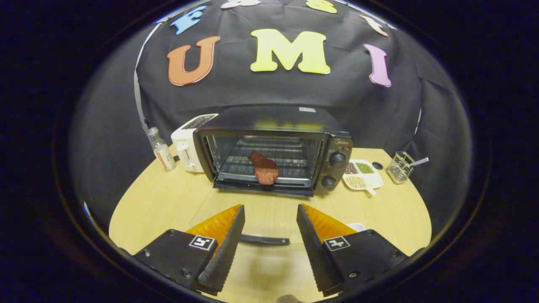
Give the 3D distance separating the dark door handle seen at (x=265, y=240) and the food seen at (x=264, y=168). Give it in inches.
7.5 in
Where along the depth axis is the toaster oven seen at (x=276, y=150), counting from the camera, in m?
0.448 m
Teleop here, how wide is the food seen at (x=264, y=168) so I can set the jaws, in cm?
5.9 cm
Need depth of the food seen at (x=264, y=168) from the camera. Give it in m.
0.327 m
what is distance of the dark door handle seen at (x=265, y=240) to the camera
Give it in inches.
7.7 in
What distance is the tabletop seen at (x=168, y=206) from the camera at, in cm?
26.2 cm
